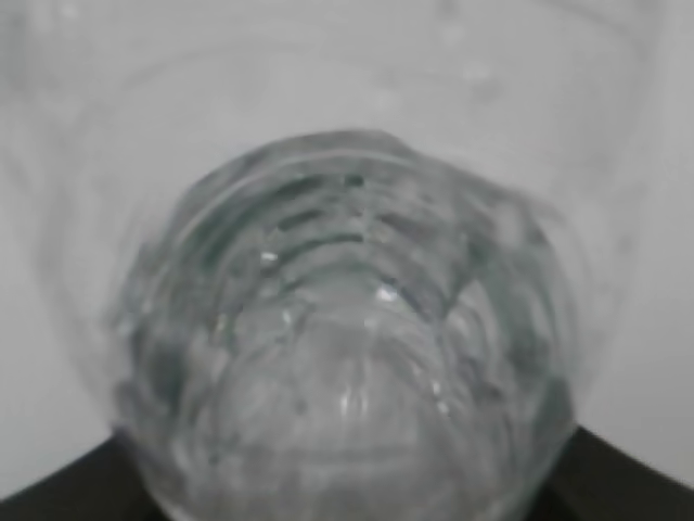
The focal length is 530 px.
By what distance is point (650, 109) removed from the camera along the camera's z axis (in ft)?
0.811

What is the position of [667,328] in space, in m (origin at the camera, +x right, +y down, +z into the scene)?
(0.097, 0.027, 0.164)

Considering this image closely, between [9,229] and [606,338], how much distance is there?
8.54 inches

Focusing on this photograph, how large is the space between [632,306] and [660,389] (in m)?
0.029

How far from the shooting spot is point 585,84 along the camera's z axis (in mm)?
265

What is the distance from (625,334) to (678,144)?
11.0 cm

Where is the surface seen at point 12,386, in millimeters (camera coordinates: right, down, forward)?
(-98, 43, 156)

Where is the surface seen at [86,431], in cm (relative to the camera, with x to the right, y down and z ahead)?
(-7.2, 5.2, 14.6)

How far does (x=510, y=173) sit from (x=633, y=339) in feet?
0.292

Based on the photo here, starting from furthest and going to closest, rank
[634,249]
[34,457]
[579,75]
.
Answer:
[579,75]
[634,249]
[34,457]

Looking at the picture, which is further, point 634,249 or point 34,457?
point 634,249

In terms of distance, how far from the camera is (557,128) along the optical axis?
0.799ft

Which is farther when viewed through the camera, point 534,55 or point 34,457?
point 534,55

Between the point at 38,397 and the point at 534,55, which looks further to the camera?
the point at 534,55

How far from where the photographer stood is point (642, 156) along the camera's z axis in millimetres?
223

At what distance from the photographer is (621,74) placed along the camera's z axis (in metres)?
0.270

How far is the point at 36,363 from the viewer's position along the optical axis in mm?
162

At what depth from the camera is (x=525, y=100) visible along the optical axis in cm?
25.9

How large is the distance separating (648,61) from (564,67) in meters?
0.045

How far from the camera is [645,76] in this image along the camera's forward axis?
0.877ft

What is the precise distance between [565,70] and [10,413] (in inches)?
10.85

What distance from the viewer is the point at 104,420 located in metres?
0.148

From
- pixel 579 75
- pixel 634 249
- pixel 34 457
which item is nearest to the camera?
pixel 34 457
